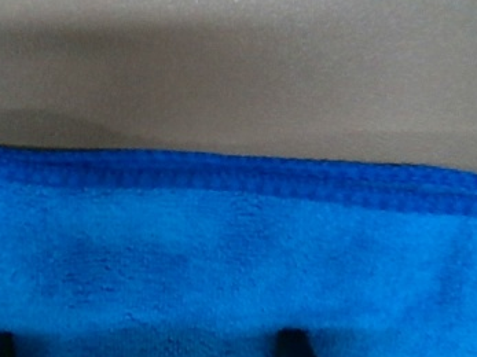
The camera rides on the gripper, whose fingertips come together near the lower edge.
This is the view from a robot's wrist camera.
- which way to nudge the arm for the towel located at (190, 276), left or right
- Right.
